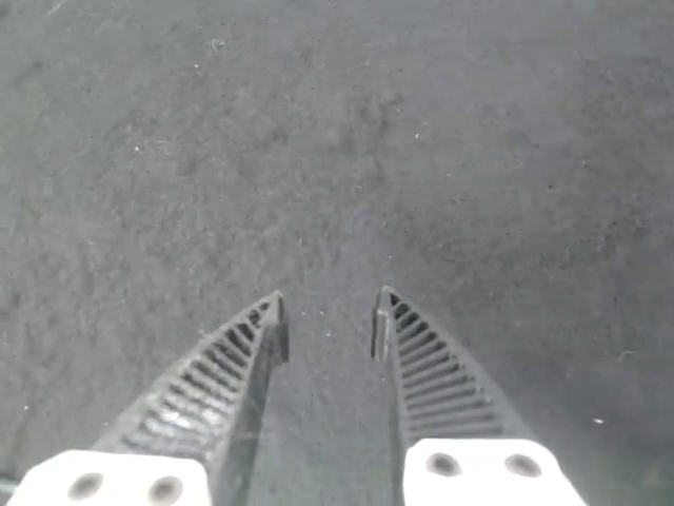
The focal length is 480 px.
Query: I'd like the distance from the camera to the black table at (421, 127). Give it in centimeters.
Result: About 18.8 cm
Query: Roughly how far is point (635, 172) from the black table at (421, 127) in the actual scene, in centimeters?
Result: About 7.6 cm
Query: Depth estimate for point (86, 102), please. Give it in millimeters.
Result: About 228 mm
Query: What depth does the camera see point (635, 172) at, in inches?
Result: About 6.5 in
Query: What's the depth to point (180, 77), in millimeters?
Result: About 219 mm
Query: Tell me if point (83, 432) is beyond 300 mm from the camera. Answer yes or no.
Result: No
